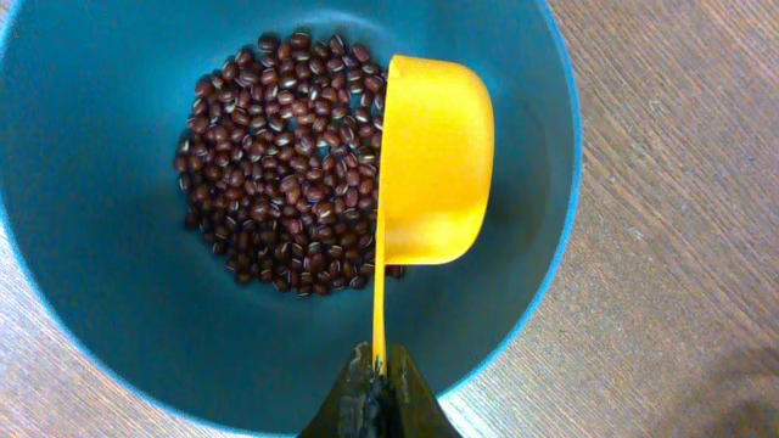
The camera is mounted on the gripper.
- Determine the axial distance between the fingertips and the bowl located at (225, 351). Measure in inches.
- The bowl located at (225, 351): 1.6in.
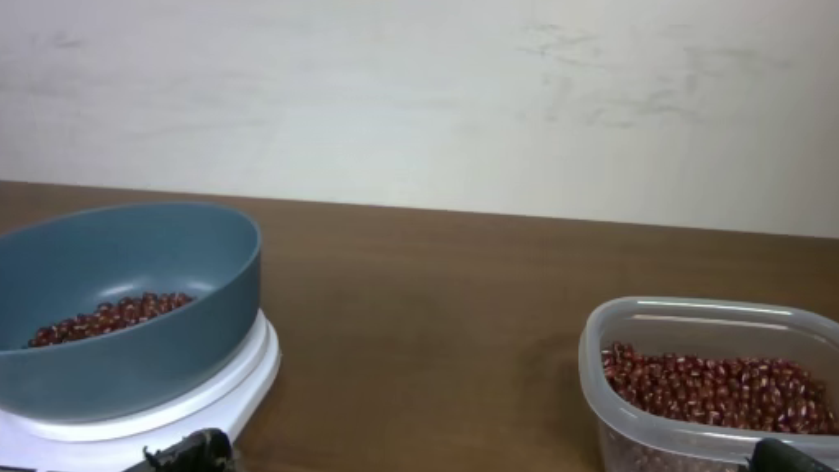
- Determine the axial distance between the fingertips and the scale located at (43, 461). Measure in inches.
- The scale located at (43, 461): 5.3in.
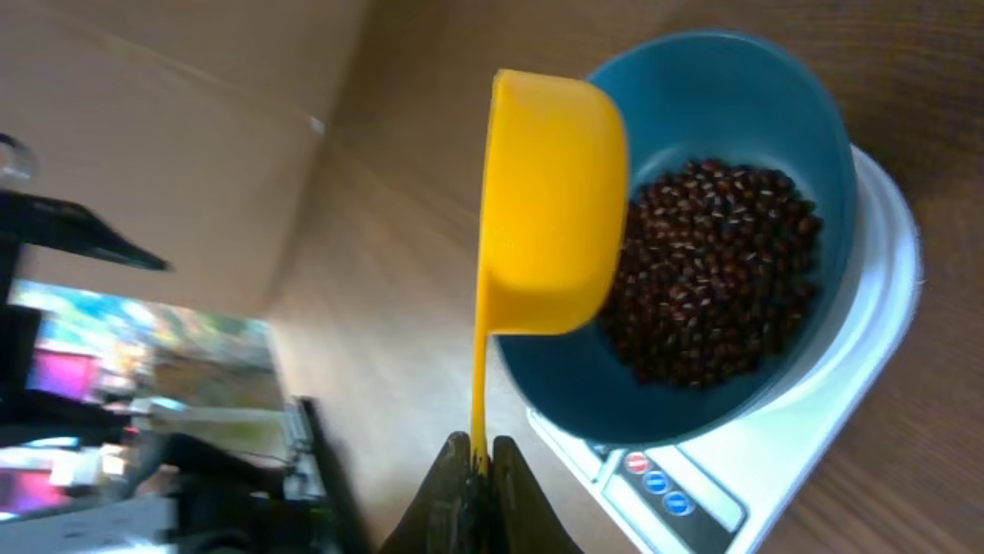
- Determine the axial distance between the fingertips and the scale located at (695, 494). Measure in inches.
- The scale located at (695, 494): 4.1in.
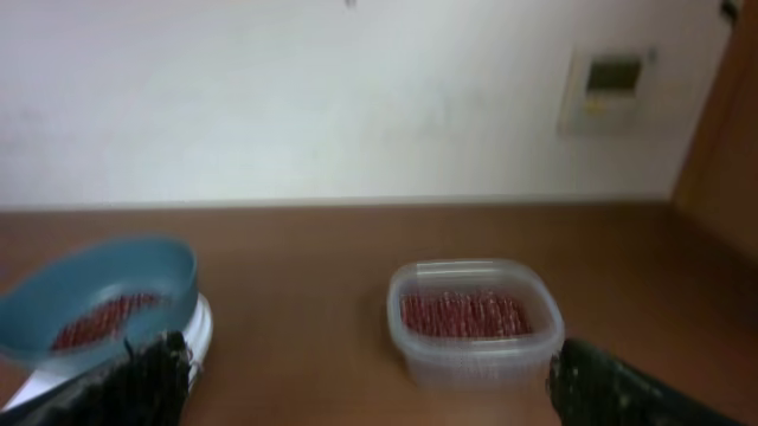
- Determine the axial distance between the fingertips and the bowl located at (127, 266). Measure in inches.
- The bowl located at (127, 266): 11.8in.
